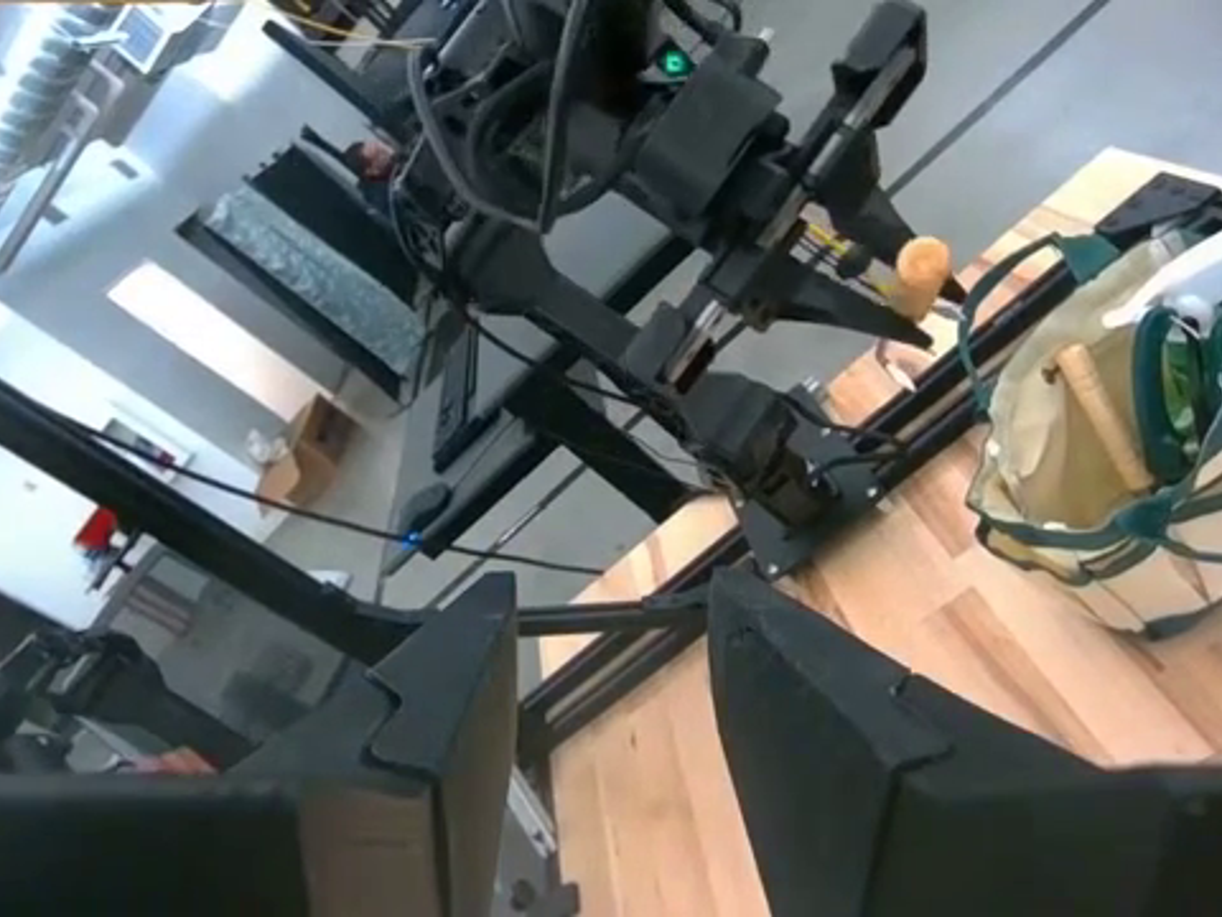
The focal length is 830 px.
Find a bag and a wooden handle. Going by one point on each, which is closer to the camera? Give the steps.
Bag: at (1151, 543), depth ≈ 39.9 cm
Wooden handle: at (1073, 360), depth ≈ 48.7 cm
Depths: 39.9 < 48.7
Answer: bag
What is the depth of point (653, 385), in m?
0.369
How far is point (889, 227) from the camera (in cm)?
33.3
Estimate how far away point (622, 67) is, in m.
0.351
